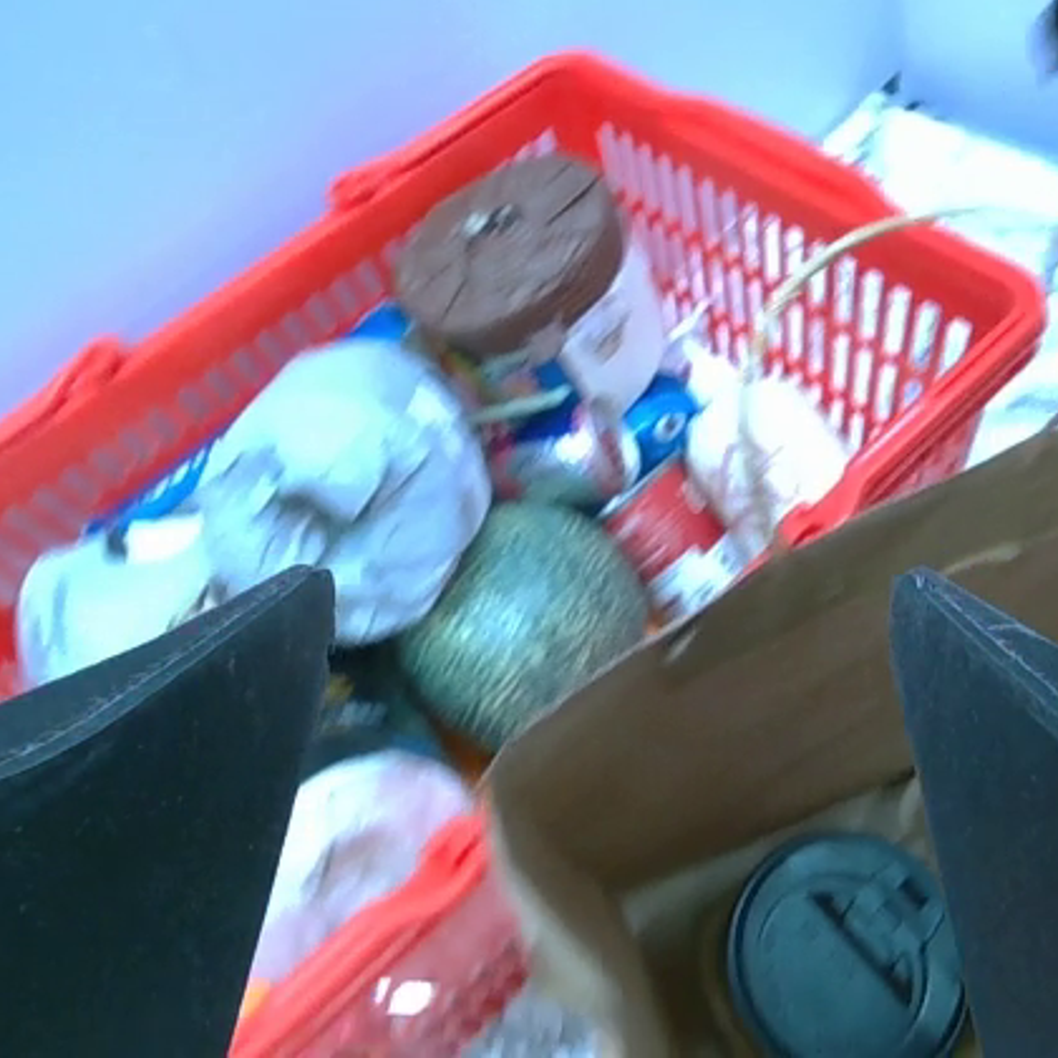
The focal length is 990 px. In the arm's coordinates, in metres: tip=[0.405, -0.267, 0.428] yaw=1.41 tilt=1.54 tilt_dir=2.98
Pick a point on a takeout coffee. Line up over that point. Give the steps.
Takeout coffee: at (845, 950)
Going straight down, the gripper lands at: (761, 967)
Gap right in the image: about 0.031 m
Gap up in the image: about 0.004 m
Image right, in the arm's axes = (cos(yaw), sin(yaw)) = (cos(1.41), sin(1.41)) = (0.160, 0.987)
Image up, in the arm's axes = (-sin(yaw), cos(yaw)) = (-0.987, 0.160)
Move = gap right * image right + gap up * image up = 0.031 * (0.160, 0.987) + 0.004 * (-0.987, 0.160) = (0.001, 0.031) m
Target = tip + move = (0.405, -0.267) + (0.001, 0.031) = (0.406, -0.236) m
Distance to move = sqrt(0.001^2 + 0.031^2) = 0.031 m
Already lined up (within 0.02 m)? 0.031 >= 0.02, so no
